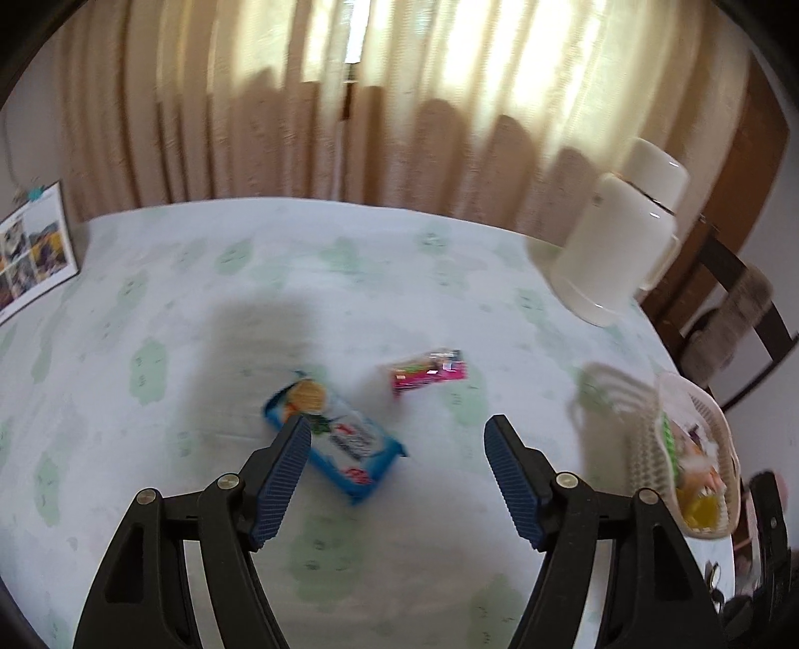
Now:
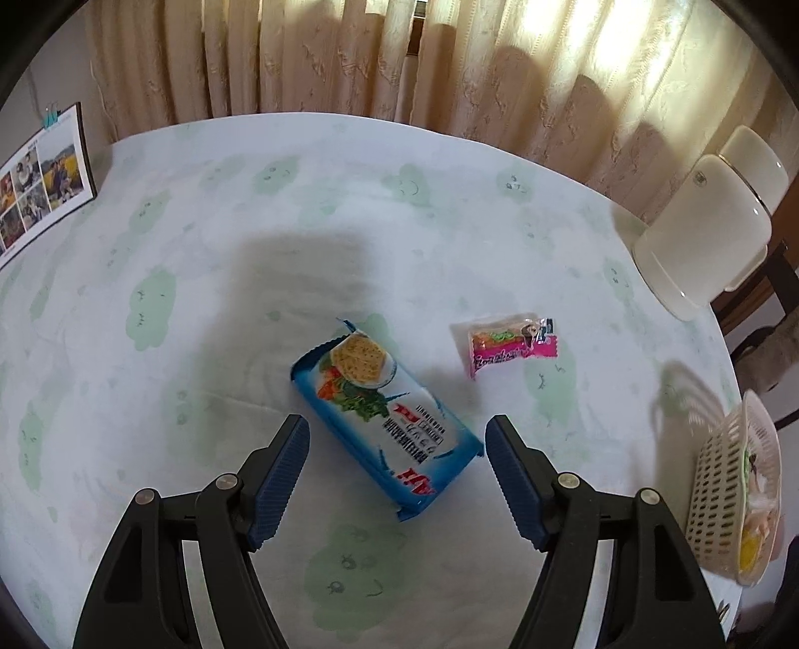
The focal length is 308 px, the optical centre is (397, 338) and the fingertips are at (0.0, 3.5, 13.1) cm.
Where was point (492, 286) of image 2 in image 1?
[409, 331]
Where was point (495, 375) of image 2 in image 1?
[413, 398]
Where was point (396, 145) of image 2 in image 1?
[330, 221]
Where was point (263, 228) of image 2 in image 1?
[229, 303]
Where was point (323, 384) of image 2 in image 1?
[286, 415]
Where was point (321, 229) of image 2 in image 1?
[274, 302]
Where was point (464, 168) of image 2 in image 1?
[387, 234]
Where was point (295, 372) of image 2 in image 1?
[266, 410]
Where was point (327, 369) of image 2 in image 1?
[288, 405]
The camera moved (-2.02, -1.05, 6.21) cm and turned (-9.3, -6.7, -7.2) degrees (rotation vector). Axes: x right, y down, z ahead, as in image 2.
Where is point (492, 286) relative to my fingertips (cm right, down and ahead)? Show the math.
Match in image 1: (409, 331)
Lens distortion: too large to triangulate
Depth by eye ≈ 20.9 cm
Right of the camera ≈ 6.7 cm
Down from the camera ≈ -3.7 cm
Offset = (right, down, depth) − fingertips = (6.7, -3.7, 20.9) − (0.0, 3.5, 13.1) = (6.7, -7.2, 7.8) cm
Between the fingers? no
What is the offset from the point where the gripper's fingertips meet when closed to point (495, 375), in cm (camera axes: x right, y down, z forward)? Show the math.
Match in image 1: (413, 398)
Lens distortion: small
Without the rotation = (413, 398) rotated by (9.3, 6.7, 7.2) degrees = (444, 352)
Shift in x = 444 − 495 = -51 px
Pixels from centre = 444 − 397 = 47 px
Depth = (focal length × move right − pixels from centre × move ahead) / shift = (308 × (-2.02) − 47 × 6.21) / (-51) = (-622.16 − 291.87) / (-51) = -914.03 / (-51) = 17.9 cm
Right of the camera ≈ 5.9 cm
Down from the camera ≈ 2.2 cm
Offset = (right, down, depth) − fingertips = (5.9, 2.2, 17.9) − (0.0, 3.5, 13.1) = (5.9, -1.3, 4.8) cm
Between the fingers? no
